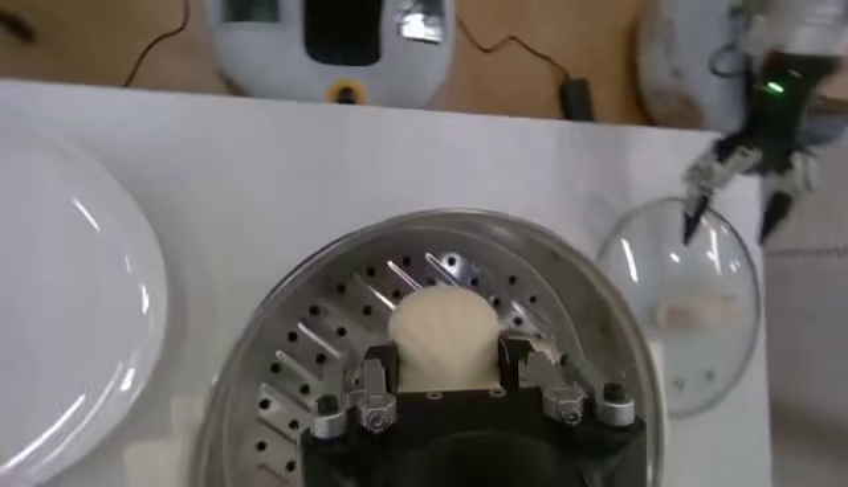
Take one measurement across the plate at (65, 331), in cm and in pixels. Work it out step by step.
Actual size ≈ 25.9 cm
Edges: (84, 151), (84, 455)
Apparent size = 455 - 151 = 304 px
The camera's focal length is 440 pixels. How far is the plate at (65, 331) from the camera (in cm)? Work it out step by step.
Depth = focal length · actual size / apparent size = 440 · 25.9 / 304 = 37.5 cm
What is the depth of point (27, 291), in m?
0.371
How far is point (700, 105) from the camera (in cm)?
132.6
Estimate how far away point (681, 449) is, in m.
0.579
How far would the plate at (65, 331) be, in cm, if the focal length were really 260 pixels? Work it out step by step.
Depth = focal length · actual size / apparent size = 260 · 25.9 / 304 = 22.2 cm
